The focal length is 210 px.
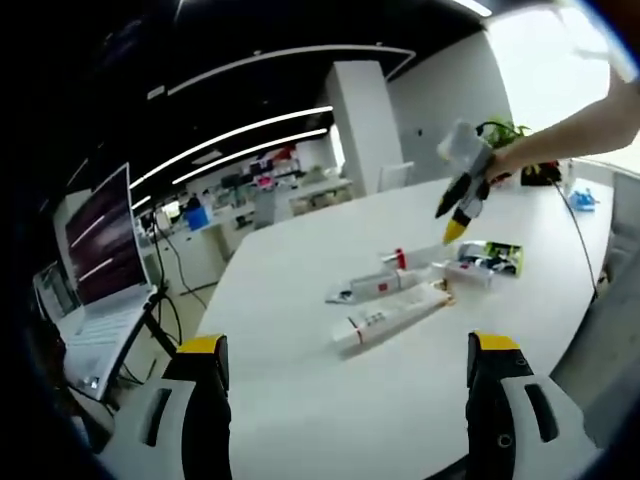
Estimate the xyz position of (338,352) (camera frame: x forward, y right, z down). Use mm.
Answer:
(258, -4, 141)

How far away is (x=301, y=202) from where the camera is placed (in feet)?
14.403

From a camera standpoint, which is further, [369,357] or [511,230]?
[511,230]

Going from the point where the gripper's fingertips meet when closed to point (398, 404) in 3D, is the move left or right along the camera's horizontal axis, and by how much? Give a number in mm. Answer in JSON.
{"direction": "right", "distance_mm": 61}

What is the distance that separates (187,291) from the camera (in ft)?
7.298

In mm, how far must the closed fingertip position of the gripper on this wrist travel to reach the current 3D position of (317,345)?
180

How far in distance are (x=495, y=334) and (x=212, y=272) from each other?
2.734 meters

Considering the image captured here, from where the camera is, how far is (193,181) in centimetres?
450.3

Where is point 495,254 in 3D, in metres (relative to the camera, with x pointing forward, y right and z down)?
(0.349, 0.314, 0.016)

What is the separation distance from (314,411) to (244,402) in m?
0.096

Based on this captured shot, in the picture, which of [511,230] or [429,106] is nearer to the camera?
[511,230]

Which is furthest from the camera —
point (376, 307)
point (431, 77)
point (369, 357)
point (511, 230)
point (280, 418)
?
point (431, 77)

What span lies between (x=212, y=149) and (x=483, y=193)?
5816 millimetres

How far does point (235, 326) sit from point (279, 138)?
5.332m

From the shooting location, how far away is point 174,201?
431.0cm

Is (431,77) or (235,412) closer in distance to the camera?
(235,412)

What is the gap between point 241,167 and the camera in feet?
15.543

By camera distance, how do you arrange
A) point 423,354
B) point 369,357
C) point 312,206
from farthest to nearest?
point 312,206, point 369,357, point 423,354

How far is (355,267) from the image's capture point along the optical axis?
464 mm

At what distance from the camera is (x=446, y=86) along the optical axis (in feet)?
6.217

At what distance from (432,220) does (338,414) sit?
589mm

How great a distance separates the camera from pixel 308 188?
2813mm

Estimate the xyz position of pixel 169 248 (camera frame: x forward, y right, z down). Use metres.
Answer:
(2.004, -2.155, 0.024)

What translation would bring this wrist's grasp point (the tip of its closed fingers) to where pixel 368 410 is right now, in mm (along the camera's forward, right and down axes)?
(45, 30, 119)

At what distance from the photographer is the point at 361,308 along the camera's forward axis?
33.5 centimetres

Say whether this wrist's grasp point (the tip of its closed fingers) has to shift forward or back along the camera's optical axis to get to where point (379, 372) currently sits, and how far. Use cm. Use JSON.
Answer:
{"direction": "forward", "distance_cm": 8.9}

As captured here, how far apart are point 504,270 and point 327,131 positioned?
5.326 metres
